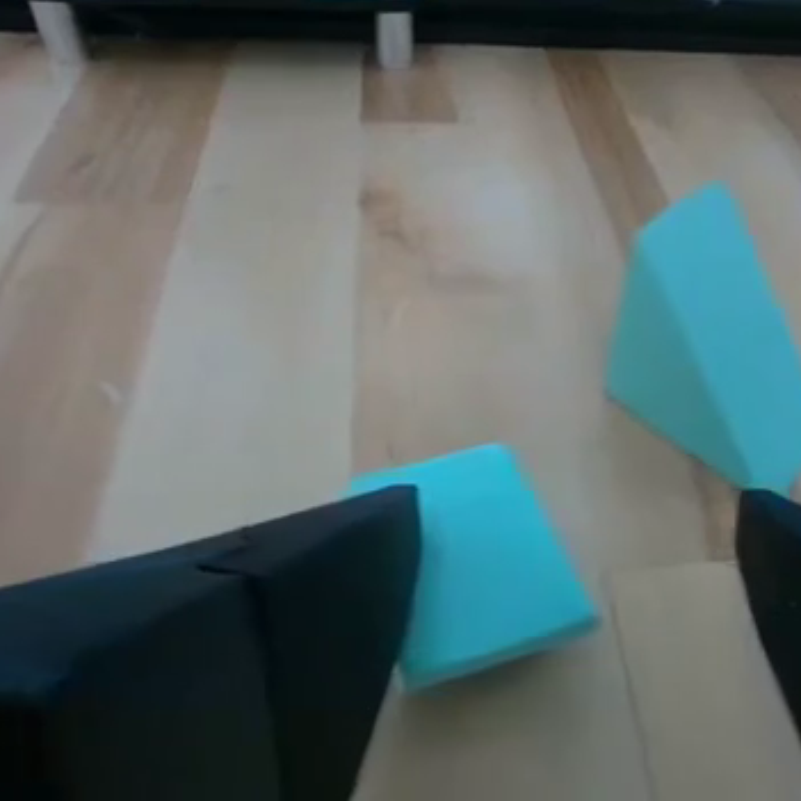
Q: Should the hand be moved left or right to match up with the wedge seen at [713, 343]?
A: right
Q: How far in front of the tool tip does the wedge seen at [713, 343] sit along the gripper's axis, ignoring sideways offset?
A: ~3.8 centimetres
